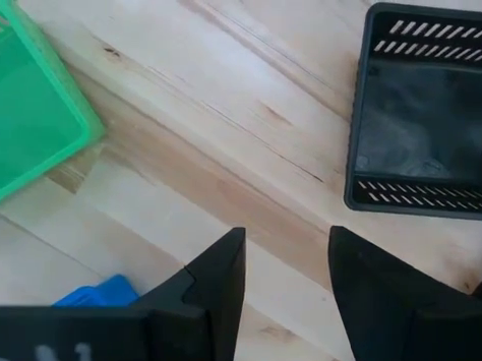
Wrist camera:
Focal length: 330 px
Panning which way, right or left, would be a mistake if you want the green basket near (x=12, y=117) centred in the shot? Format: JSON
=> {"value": "right"}
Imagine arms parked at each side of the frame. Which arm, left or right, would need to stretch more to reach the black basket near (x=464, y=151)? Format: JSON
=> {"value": "left"}
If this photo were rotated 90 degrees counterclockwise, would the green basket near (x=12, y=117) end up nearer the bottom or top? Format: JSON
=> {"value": "bottom"}
